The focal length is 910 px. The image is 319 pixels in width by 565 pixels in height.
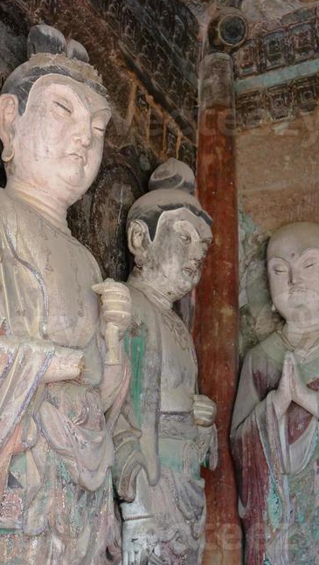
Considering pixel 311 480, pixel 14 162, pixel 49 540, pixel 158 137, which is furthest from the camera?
pixel 158 137

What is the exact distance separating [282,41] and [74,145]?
2959 mm

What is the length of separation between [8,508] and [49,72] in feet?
6.76

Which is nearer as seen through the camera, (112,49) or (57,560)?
(57,560)

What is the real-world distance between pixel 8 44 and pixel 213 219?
203 centimetres

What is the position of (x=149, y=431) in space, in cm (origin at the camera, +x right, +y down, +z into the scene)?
(-5, 75, 454)

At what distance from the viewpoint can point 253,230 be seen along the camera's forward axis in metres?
6.26

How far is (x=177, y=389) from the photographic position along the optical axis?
4.74m

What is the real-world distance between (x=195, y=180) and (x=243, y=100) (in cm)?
91

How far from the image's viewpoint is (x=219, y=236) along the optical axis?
6.08 metres

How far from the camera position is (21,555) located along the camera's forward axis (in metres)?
3.42

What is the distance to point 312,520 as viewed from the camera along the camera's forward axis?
495 cm

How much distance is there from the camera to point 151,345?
473cm

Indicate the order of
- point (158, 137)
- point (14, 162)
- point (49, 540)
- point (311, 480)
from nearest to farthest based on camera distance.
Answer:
point (49, 540)
point (14, 162)
point (311, 480)
point (158, 137)

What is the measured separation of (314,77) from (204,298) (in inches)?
71.7

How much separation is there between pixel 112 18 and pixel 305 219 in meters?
1.82

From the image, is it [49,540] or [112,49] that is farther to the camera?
[112,49]

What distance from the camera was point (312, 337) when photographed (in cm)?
553

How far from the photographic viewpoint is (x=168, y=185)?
547 cm

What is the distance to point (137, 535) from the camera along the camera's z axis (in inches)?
170

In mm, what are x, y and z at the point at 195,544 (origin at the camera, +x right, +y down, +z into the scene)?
(182, 1330, 4536)

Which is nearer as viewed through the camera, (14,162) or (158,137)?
(14,162)

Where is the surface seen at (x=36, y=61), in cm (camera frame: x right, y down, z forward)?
(-58, -104, 436)
